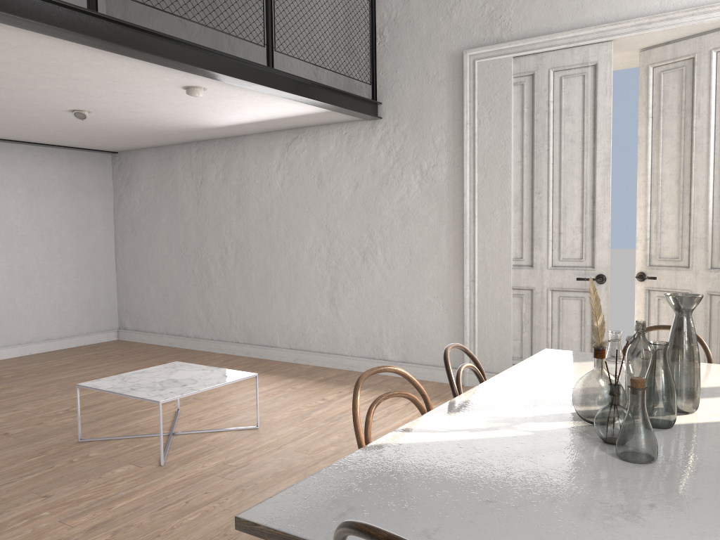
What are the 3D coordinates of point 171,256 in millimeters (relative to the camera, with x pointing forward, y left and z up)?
(7661, 2320, 235)

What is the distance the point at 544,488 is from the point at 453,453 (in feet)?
0.96

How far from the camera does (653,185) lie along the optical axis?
500cm

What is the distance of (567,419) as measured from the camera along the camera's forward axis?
6.47 feet

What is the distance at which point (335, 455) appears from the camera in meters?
3.87

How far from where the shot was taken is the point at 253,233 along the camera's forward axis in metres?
6.89

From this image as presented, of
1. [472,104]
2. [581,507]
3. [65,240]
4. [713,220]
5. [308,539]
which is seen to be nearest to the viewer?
[308,539]

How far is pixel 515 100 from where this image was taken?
17.1 feet

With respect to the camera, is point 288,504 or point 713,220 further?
point 713,220

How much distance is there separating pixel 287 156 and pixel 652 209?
3555 mm

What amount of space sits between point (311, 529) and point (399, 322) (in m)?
4.70

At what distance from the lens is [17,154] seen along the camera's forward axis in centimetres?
716

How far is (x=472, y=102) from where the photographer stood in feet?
17.7

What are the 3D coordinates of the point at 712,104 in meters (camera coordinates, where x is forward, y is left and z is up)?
(4.57, -2.59, 1.25)

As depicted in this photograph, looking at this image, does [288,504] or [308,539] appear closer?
[308,539]

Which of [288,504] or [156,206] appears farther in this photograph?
[156,206]

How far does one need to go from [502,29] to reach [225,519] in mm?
4318

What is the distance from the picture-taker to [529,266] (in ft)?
17.2

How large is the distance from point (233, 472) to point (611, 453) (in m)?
2.50

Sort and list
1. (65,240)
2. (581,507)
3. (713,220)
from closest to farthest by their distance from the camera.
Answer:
(581,507) → (713,220) → (65,240)

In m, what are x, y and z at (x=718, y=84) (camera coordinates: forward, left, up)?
(4.55, -2.62, 1.39)

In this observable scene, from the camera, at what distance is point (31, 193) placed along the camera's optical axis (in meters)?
7.31

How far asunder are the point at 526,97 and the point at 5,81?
394 centimetres
